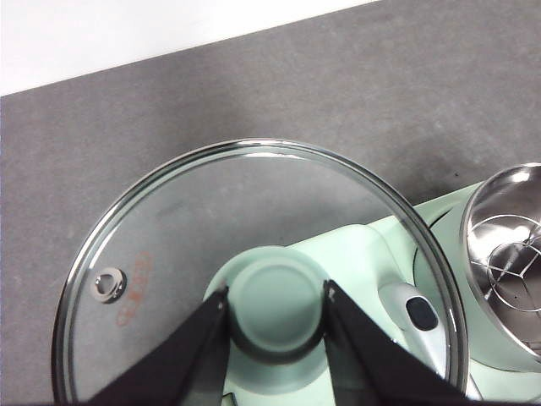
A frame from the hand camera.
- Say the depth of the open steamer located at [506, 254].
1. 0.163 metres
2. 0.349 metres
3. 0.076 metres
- 2. 0.349 metres
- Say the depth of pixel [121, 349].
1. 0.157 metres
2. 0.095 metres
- 1. 0.157 metres
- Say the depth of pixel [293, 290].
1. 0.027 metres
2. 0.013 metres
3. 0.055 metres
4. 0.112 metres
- 4. 0.112 metres
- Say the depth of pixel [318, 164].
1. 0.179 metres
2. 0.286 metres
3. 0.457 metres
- 1. 0.179 metres
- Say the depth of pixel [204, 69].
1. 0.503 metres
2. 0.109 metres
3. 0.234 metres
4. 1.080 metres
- 1. 0.503 metres
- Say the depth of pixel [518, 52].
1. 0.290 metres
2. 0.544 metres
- 2. 0.544 metres
